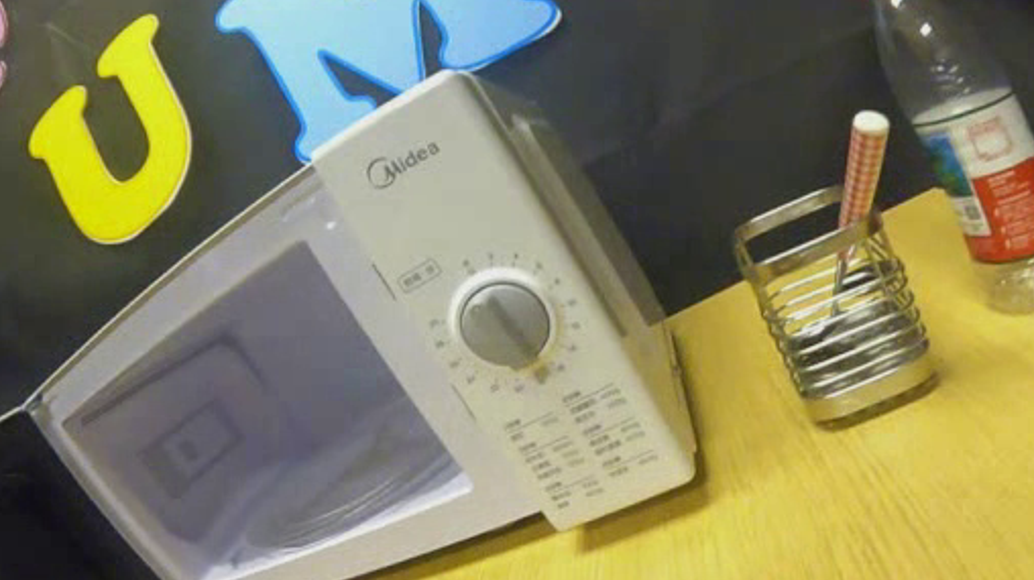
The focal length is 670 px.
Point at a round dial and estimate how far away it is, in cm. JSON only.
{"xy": [507, 324], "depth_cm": 27.5}
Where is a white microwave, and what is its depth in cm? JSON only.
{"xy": [434, 287], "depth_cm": 27.4}
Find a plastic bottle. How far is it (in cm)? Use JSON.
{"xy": [951, 84], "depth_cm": 25.6}
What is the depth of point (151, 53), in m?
0.659
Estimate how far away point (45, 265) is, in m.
0.765
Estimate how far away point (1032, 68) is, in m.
0.517
